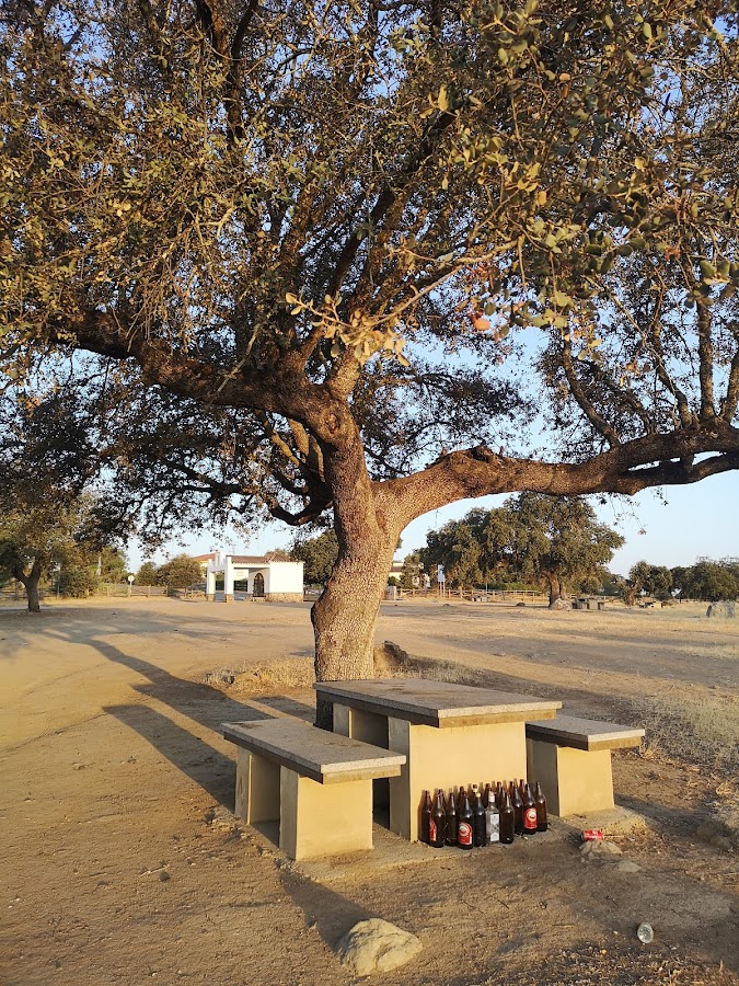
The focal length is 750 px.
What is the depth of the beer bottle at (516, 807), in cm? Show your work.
Opposite edges: (515, 780), (518, 835)
Physical size ≈ 38.4 cm
Size in the image = √((518 − 515)² + (835 − 780)²) = 55 px
Distance = focal length × physical size ÷ size in the image = 750 × 38.4 ÷ 55 = 523.6 cm
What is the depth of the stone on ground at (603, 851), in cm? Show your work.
Opposite edges: (579, 848), (621, 850)
Physical size ≈ 27.0 cm
Size in the image = √((621 − 579)² + (850 − 848)²) = 42 px
Distance = focal length × physical size ÷ size in the image = 750 × 27.0 ÷ 42 = 482.1 cm
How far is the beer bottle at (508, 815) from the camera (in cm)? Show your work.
Opposite edges: (507, 792), (506, 844)
Physical size ≈ 34.8 cm
Size in the image = √((507 − 506)² + (844 − 792)²) = 52 px
Distance = focal length × physical size ÷ size in the image = 750 × 34.8 ÷ 52 = 501.9 cm
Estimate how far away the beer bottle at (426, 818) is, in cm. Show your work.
Opposite edges: (427, 791), (424, 843)
Physical size ≈ 35.0 cm
Size in the image = √((427 − 424)² + (843 − 791)²) = 52 px
Distance = focal length × physical size ÷ size in the image = 750 × 35.0 ÷ 52 = 504.8 cm
